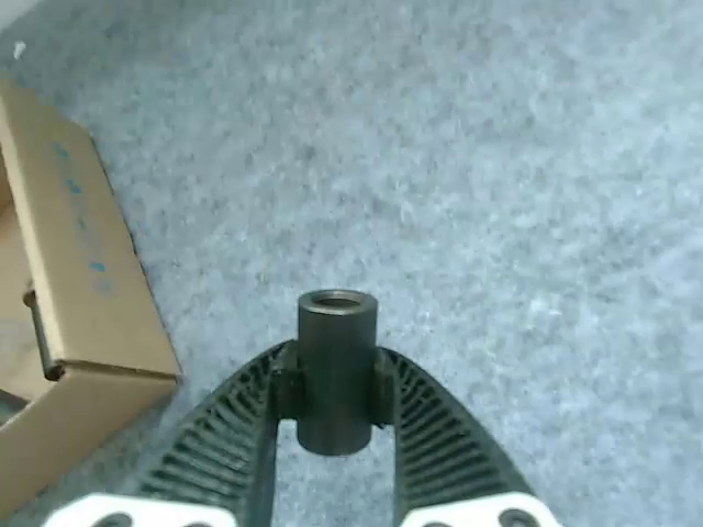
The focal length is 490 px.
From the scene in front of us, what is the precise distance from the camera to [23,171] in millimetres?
185

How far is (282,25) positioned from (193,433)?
199 millimetres

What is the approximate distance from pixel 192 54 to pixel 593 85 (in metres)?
0.187

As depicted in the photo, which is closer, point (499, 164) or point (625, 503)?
point (625, 503)

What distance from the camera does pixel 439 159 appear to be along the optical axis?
0.591 ft

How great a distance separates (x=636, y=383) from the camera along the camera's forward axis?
137 millimetres

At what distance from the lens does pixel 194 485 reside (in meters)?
0.079

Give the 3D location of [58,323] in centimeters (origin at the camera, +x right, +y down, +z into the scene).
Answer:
(-9.6, 1.9, 15.7)

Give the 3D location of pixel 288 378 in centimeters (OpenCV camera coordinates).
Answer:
(-1.7, 2.5, 11.0)

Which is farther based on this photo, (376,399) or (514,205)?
(514,205)

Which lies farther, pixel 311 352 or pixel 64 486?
pixel 64 486

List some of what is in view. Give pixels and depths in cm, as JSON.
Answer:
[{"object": "dark sleeve", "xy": [336, 329], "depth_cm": 10.7}]

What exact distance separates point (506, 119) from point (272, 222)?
9.7 cm

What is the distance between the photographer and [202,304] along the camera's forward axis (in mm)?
202

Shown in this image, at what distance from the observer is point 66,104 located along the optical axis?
277mm

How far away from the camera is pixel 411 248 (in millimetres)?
174

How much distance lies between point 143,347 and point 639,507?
6.57 inches

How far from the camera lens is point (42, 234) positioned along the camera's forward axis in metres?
0.177
